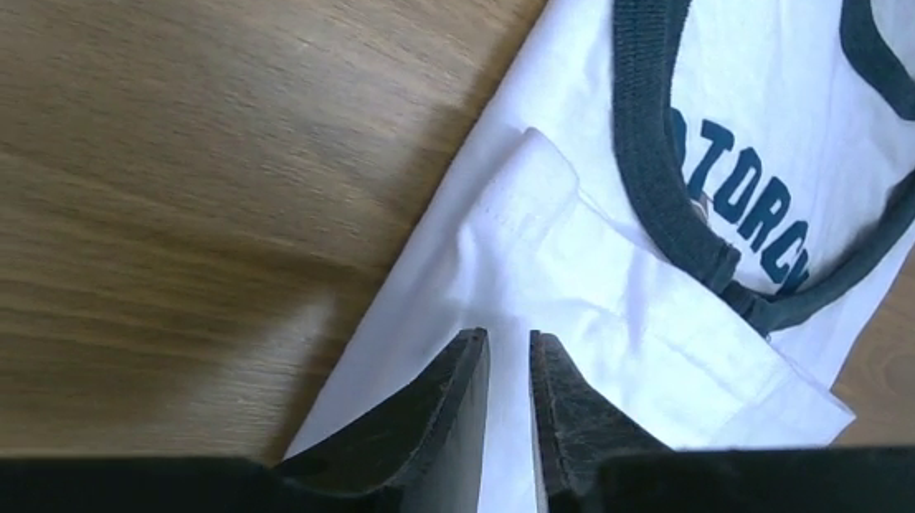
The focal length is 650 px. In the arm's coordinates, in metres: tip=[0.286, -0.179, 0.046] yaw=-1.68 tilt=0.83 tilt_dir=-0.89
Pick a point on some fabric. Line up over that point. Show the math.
Fabric: pixel (786, 43)
Going straight down, the gripper lands at: (476, 326)
Gap right in the image: about 0.138 m
Gap up in the image: about 0.065 m
Image right, in the arm's axes = (cos(yaw), sin(yaw)) = (cos(-1.68), sin(-1.68)) = (-0.109, -0.994)
Image up, in the arm's axes = (-sin(yaw), cos(yaw)) = (0.994, -0.109)
Move = gap right * image right + gap up * image up = 0.138 * (-0.109, -0.994) + 0.065 * (0.994, -0.109) = (0.050, -0.144) m
Goal = tip + move = (0.286, -0.179) + (0.050, -0.144) = (0.336, -0.323) m
Length of the move = sqrt(0.050^2 + (-0.144)^2) = 0.152 m
Lined up before the move (within 0.02 m)? 0.152 >= 0.02, so no
